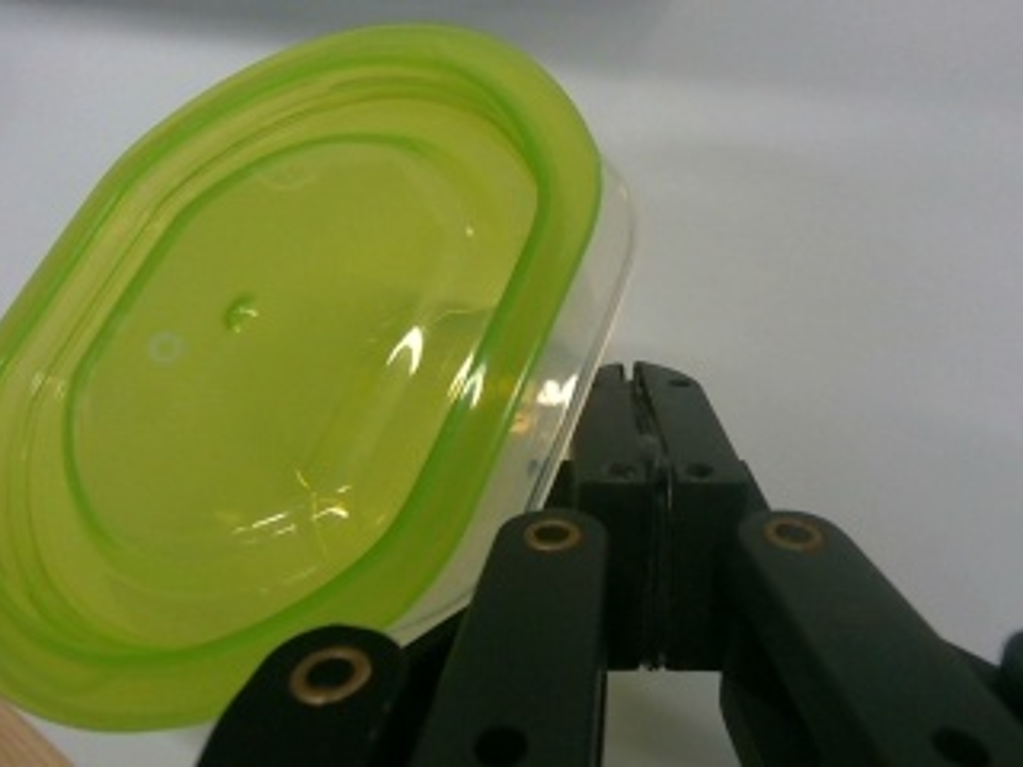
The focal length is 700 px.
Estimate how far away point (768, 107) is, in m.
0.169
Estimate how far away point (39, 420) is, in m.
0.184
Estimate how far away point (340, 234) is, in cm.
18.1
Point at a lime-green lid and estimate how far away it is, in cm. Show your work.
Location: (215, 429)
Opposite edges: (28, 707), (509, 49)
Apparent size = √((509 − 28)² + (707 − 49)²) = 815 px
True size ≈ 18.0 cm
Depth = focal length × true size / apparent size = 700 × 18.0 / 815 = 15.5 cm
